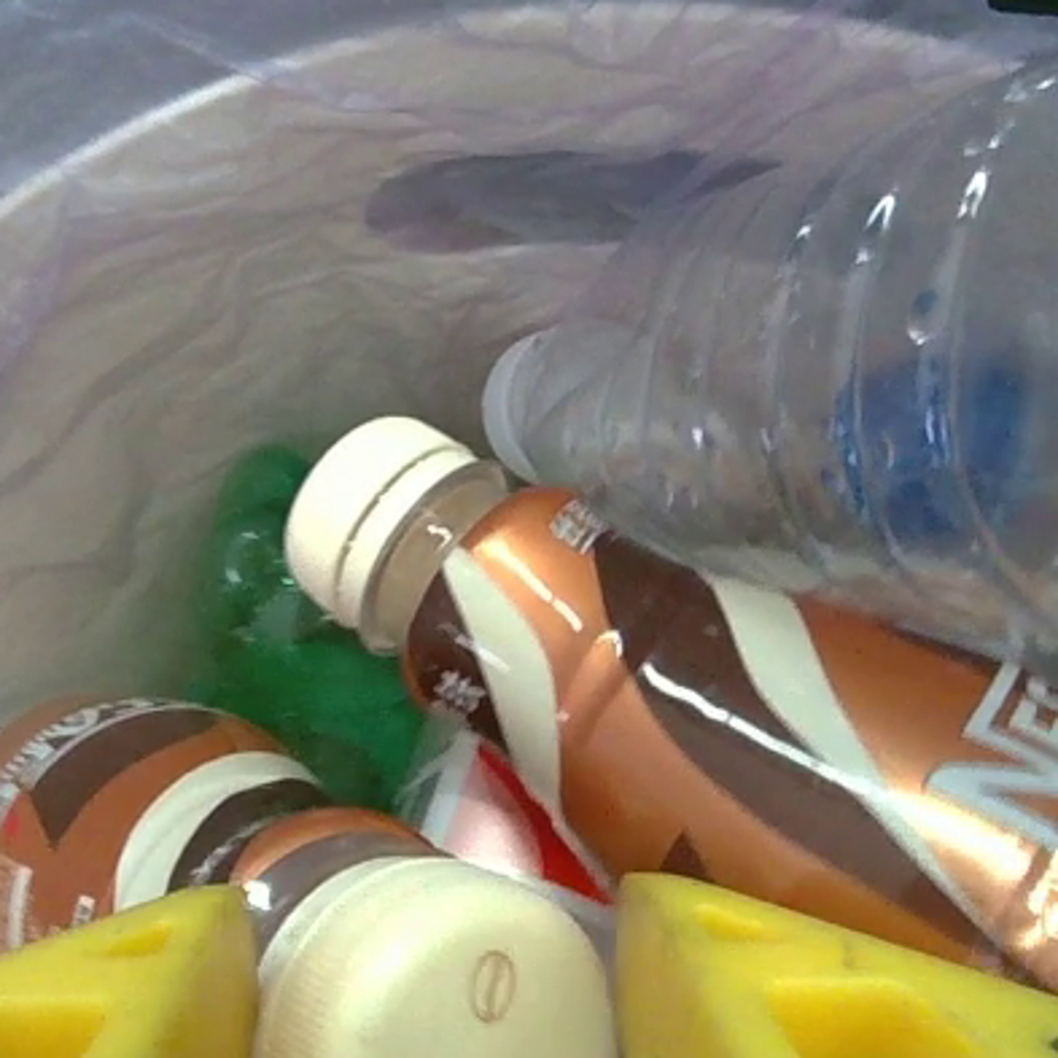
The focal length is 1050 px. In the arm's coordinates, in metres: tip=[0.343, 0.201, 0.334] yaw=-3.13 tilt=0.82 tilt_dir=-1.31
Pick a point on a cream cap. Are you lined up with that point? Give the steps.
Cream cap: pixel (450, 1051)
Going straight down, the gripper lands at: (438, 934)
Offset right in the image ~ 0.003 m
Offset up in the image ~ -0.008 m
Image right, in the arm's axes = (cos(yaw), sin(yaw)) = (cos(-3.13), sin(-3.13)) = (-1.000, -0.012)
Image up, in the arm's axes = (-sin(yaw), cos(yaw)) = (0.012, -1.000)
Move = offset right * image right + offset up * image up = 0.003 * (-1.000, -0.012) + (-0.008) * (0.012, -1.000) = (-0.003, 0.008) m
Target = tip + move = (0.343, 0.201) + (-0.003, 0.008) = (0.340, 0.209) m
Length of the move = sqrt((-0.003)**2 + 0.008**2) = 0.009 m
Lined up (within 0.02 m)? 0.009 < 0.02, so yes
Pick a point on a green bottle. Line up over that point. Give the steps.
Green bottle: pixel (267, 620)
Going straight down, the gripper lands at: (438, 934)
Offset right in the image ~ -0.057 m
Offset up in the image ~ 0.058 m
Image right, in the arm's axes = (cos(yaw), sin(yaw)) = (cos(-3.13), sin(-3.13)) = (-1.000, -0.012)
Image up, in the arm's axes = (-sin(yaw), cos(yaw)) = (0.012, -1.000)
Move = offset right * image right + offset up * image up = -0.057 * (-1.000, -0.012) + 0.058 * (0.012, -1.000) = (0.058, -0.057) m
Target = tip + move = (0.343, 0.201) + (0.058, -0.057) = (0.401, 0.144) m
Length of the move = sqrt(0.058**2 + (-0.057)**2) = 0.081 m
Lined up to begin with (within 0.02 m)? 0.081 >= 0.02, so no
